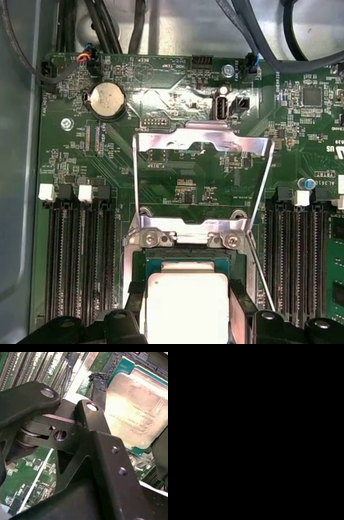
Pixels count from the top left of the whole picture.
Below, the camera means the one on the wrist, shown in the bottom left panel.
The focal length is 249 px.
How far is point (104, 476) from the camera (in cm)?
7.3
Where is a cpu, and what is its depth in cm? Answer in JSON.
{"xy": [141, 412], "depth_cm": 14.5}
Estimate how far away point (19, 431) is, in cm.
9.7
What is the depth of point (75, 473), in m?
0.093
